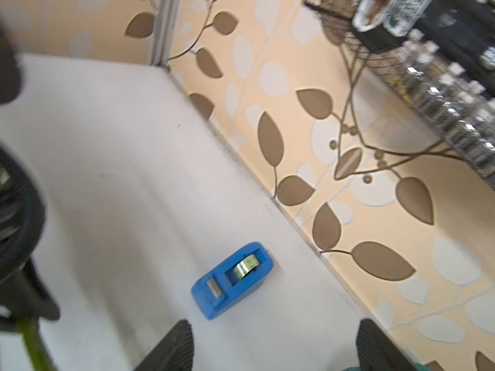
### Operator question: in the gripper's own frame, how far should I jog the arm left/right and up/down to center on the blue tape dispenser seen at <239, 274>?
left by 5.1 cm and down by 16.8 cm

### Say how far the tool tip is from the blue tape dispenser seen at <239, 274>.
about 27.2 cm

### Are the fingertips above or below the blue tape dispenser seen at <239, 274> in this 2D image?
below

